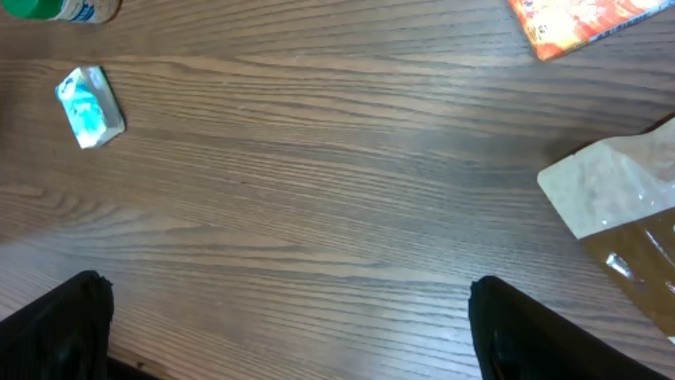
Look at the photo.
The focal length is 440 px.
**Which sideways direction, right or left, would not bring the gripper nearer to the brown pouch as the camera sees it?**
left

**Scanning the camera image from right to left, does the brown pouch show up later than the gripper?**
no

